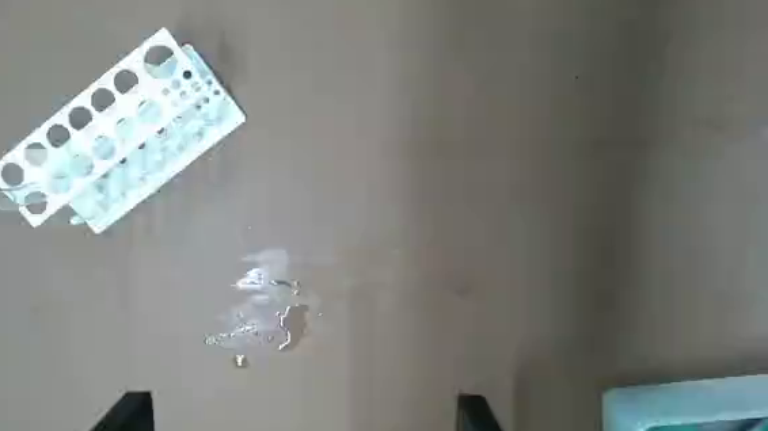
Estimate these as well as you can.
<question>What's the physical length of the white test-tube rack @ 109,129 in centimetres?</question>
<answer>24.0 cm</answer>
